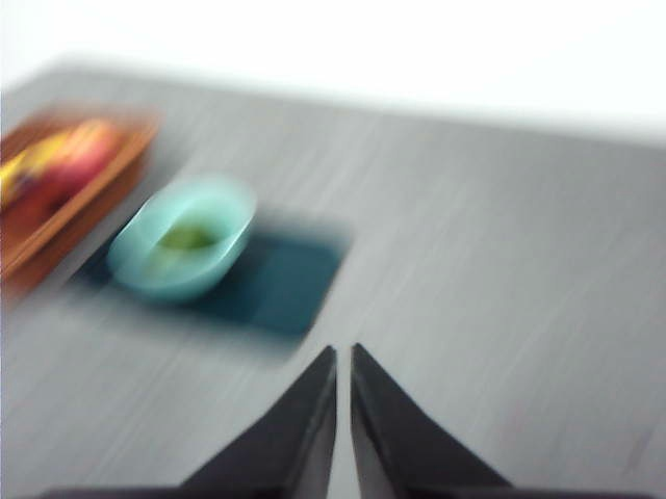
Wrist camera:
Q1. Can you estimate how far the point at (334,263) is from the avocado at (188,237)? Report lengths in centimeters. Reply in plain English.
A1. Around 15.6 cm, point to point.

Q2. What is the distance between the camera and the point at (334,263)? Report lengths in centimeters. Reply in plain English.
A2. Maybe 52.0 cm.

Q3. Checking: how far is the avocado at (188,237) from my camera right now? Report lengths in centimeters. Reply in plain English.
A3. Somewhere near 46.5 cm.

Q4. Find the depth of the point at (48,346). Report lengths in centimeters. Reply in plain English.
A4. Close to 44.3 cm.

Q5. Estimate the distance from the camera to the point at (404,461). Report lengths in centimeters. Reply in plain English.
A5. The camera is 7.1 cm from the point at (404,461).

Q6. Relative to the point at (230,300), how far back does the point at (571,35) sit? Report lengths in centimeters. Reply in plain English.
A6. 19.0 cm, approximately.

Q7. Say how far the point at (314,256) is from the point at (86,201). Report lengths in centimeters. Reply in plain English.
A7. I get 25.7 cm.

